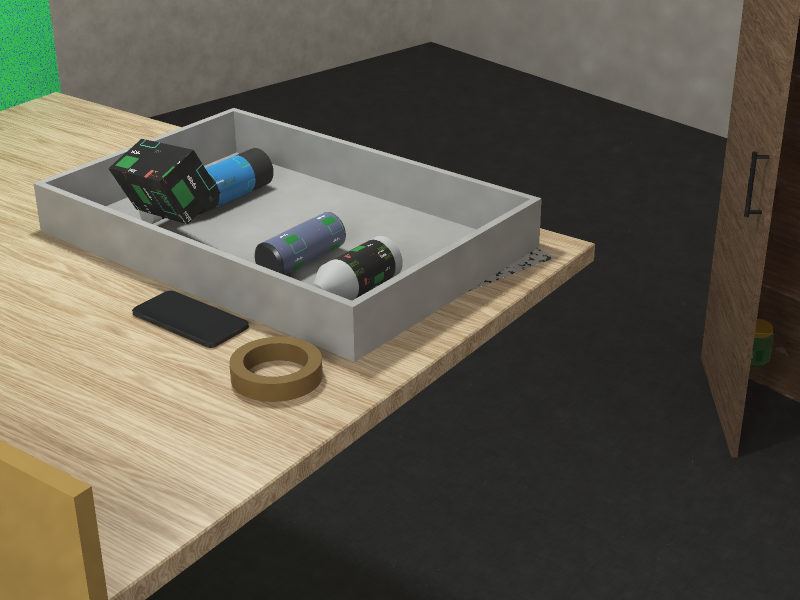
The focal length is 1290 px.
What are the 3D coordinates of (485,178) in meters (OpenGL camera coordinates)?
(0.294, 0.418, -4.450)

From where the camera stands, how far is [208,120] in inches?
81.40

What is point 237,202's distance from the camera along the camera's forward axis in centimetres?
195.9

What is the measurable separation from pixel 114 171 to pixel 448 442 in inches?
57.10

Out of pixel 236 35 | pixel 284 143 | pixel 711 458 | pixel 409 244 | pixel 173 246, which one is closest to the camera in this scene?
pixel 173 246

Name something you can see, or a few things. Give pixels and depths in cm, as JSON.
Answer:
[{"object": "phone", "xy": [190, 318], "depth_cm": 162.9}, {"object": "can", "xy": [301, 244], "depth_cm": 173.1}]

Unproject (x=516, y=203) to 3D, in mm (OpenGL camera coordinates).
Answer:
(162, 135, -1804)

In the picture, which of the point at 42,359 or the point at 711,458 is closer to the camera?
the point at 42,359

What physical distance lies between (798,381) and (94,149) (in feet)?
6.32

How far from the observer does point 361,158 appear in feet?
6.44

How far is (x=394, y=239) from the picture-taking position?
184.1cm

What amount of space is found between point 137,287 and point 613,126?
3.43 m

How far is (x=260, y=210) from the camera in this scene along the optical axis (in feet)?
6.34

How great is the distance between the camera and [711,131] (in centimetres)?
481.6

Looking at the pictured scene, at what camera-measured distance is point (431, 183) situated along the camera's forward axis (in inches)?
74.43

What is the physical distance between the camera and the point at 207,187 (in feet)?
5.77

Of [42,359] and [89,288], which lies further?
[89,288]

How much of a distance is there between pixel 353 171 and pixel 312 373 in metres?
0.58
